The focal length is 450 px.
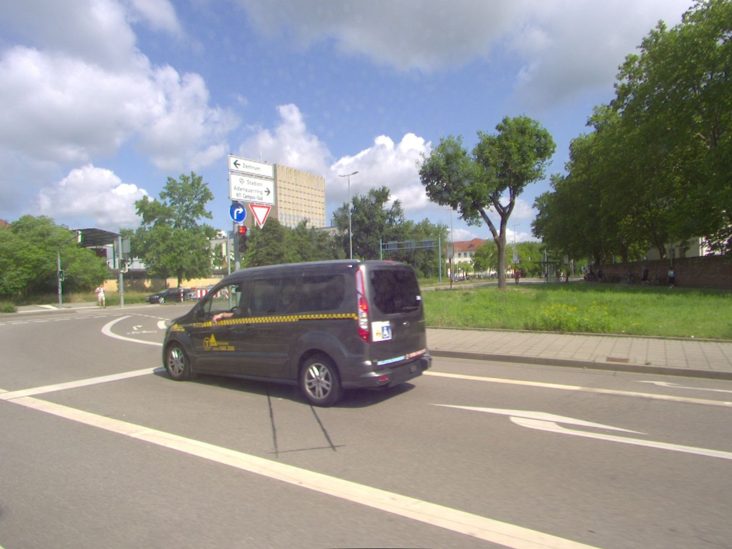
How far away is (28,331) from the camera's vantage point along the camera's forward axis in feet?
50.6

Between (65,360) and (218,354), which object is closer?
(218,354)

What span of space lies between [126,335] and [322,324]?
11263mm

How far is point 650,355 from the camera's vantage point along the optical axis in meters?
8.19

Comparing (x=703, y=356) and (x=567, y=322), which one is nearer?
(x=703, y=356)

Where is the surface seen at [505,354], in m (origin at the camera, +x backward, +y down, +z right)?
(-8.85, 1.53, 2.77)

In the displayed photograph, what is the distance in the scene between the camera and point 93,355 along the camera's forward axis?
10227 mm

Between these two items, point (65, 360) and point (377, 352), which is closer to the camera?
point (377, 352)

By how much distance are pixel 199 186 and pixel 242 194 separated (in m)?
47.9

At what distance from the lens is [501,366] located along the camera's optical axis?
8.22 metres

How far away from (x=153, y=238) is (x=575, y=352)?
5527cm

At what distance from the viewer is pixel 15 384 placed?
720cm

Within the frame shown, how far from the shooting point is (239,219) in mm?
14204

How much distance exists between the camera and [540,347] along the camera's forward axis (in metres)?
9.29

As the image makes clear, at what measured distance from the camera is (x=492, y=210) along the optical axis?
27.4 metres

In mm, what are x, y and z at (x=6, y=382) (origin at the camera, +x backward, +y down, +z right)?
(-7378, 1682, -5816)

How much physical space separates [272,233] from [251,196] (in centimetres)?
5952

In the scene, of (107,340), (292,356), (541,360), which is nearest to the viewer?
(292,356)

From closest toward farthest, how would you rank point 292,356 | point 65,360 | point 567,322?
point 292,356, point 65,360, point 567,322

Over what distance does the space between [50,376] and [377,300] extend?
245 inches

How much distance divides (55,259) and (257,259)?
31152mm

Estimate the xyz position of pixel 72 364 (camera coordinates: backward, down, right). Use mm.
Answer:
(-9096, 1731, -5861)

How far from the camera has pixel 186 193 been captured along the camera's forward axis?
58783 millimetres
